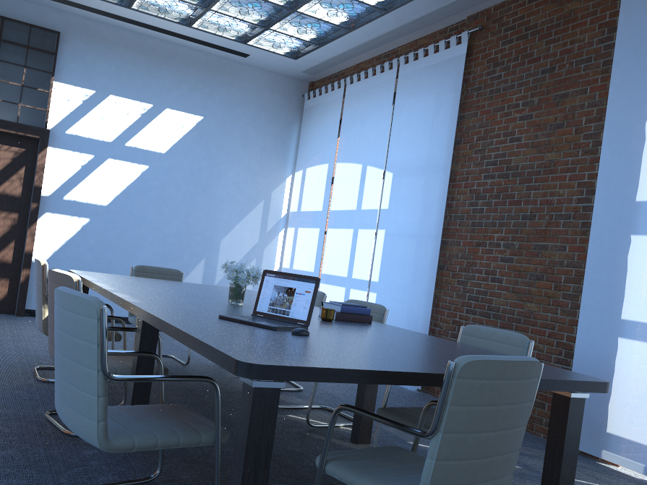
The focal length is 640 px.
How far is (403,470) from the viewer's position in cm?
247

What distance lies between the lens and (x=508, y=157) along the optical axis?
19.8ft

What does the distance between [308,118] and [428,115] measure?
307 cm

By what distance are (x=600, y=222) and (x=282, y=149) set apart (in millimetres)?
5865

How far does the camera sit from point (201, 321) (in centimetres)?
307

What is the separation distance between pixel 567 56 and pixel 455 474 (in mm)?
4505

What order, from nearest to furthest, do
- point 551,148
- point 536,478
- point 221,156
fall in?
point 536,478 → point 551,148 → point 221,156

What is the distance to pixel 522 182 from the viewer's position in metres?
5.85

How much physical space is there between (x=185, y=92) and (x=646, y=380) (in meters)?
7.09

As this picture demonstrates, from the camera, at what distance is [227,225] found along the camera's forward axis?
9570 millimetres

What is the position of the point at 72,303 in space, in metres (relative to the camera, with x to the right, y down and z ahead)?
(-0.96, 0.23, 2.45)

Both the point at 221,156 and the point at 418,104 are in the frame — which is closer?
the point at 418,104

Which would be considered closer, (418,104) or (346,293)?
(418,104)

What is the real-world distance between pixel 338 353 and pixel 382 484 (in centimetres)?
54

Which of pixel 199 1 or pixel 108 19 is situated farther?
pixel 108 19

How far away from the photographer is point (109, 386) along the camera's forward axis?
4974mm

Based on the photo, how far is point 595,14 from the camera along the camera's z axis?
17.7 ft

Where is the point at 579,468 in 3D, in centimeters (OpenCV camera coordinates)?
(179, 157, 443)

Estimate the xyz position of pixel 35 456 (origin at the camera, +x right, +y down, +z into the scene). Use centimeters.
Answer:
(-146, 108, 321)

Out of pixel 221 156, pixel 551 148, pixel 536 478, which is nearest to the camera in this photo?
pixel 536 478

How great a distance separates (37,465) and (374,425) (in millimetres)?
2539

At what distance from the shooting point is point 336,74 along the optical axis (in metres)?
9.43

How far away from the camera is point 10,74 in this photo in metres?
8.11
